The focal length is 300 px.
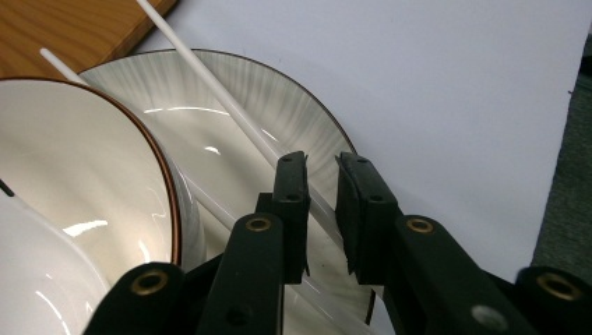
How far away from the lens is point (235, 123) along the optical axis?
0.504ft

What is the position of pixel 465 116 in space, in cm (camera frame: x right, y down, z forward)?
(9.5, -2.9, 16.8)

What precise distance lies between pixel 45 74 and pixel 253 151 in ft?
0.467

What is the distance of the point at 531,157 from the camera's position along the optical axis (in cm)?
15.8

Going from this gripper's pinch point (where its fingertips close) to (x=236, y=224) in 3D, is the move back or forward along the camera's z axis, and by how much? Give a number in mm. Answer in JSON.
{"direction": "back", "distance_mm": 40}

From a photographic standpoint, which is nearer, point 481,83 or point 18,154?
point 18,154

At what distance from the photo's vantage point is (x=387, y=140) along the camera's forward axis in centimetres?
16.4

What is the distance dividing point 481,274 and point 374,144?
0.112m

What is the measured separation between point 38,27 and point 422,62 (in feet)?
0.810

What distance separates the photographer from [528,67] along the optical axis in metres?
0.180

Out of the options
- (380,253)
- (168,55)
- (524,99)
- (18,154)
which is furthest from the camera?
(524,99)

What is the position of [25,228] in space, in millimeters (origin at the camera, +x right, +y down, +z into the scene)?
(-91, 20, 101)

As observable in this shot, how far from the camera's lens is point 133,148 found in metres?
0.099

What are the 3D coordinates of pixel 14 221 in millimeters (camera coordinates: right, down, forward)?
(-93, 18, 100)

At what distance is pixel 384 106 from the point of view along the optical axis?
6.76 inches

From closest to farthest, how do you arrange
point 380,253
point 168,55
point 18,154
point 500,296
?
point 500,296 → point 380,253 → point 18,154 → point 168,55

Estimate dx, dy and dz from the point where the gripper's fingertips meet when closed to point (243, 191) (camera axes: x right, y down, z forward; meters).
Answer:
(-0.033, 0.003, 0.032)

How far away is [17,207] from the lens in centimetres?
9.9

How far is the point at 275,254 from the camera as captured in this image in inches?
2.45

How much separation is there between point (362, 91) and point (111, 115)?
0.429ft

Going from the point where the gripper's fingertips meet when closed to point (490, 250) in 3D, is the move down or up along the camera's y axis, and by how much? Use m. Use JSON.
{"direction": "down", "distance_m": 0.030}

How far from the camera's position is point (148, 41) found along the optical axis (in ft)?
0.628

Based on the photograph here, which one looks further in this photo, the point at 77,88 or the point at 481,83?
the point at 481,83

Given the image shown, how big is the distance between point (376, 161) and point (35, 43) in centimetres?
22.3

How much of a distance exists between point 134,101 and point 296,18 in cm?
11.4

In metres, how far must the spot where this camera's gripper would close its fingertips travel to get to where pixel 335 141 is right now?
0.027

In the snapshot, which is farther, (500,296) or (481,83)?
(481,83)
